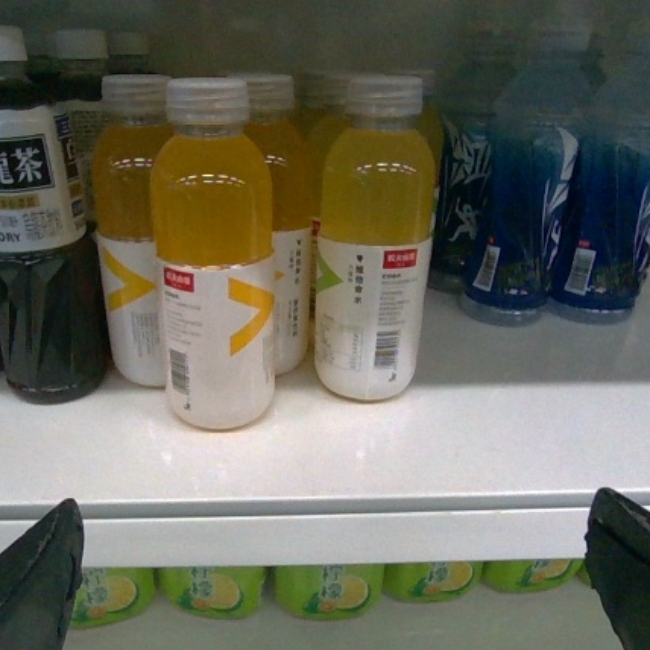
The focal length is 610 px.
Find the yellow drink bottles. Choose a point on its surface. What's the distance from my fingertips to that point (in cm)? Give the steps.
Where the fingertips would meet: pixel (328, 515), depth ≈ 10.1 cm
Yellow drink bottles: pixel (216, 258), depth ≈ 30.1 cm
Forward = object depth - fingertip depth = 30.1 - 10.1 = 20.0 cm
Right of the fingertips ≈ -3.8 cm
Down from the fingertips ≈ -8.3 cm
Distance = sqrt(forward^2 + right^2 + down^2) = sqrt(20.0^2 + (-3.8)^2 + (-8.3)^2) = 22.0 cm
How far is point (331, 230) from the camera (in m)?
0.339
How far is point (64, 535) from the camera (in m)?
0.091
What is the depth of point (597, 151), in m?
0.444
